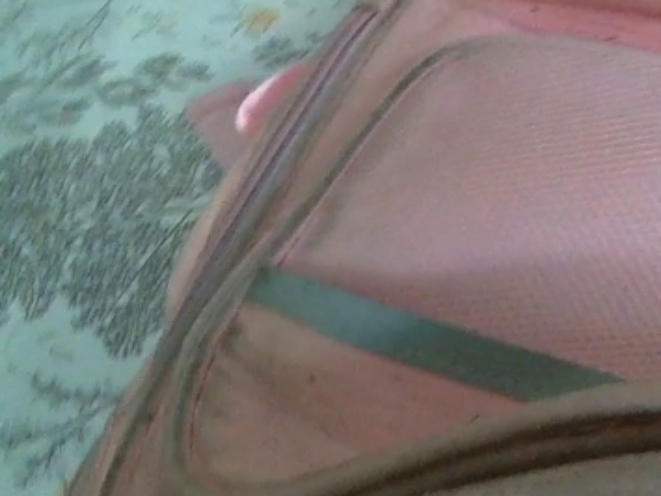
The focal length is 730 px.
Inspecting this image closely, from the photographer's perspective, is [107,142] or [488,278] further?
[107,142]

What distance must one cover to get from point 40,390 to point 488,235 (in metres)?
0.177

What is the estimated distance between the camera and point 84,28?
1.119 ft

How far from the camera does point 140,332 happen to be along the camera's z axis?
0.258 m

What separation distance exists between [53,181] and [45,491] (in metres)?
0.121

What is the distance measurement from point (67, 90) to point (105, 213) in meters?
0.067

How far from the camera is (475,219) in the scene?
0.471 ft

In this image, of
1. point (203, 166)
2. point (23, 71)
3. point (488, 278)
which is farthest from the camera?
point (23, 71)

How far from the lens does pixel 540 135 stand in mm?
151

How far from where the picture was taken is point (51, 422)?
0.809ft

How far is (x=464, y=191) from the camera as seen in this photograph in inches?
5.89

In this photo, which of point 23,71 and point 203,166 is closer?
point 203,166

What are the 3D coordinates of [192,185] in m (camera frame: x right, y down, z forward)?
(-0.051, -0.023, 0.288)

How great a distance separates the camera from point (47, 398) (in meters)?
0.251

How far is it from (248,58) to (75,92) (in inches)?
2.83

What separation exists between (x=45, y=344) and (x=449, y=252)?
17.3 centimetres

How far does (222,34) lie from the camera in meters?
0.327

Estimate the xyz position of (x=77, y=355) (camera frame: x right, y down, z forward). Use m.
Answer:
(-0.085, 0.037, 0.258)

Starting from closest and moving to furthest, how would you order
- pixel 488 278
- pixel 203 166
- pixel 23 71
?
pixel 488 278, pixel 203 166, pixel 23 71

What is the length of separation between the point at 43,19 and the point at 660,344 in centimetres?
31.6

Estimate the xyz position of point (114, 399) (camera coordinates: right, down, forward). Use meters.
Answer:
(-0.069, 0.050, 0.246)

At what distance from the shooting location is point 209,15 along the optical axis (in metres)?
0.334
